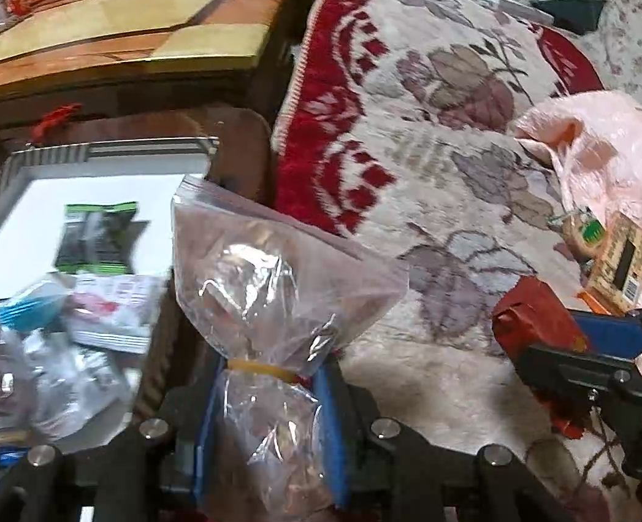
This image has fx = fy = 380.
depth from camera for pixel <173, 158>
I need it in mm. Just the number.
292

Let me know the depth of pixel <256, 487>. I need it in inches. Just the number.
3.3

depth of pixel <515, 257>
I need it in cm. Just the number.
29.7

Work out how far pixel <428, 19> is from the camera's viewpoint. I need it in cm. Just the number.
45.8

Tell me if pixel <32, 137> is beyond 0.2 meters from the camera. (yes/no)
Yes

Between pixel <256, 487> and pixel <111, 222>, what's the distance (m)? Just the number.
0.215

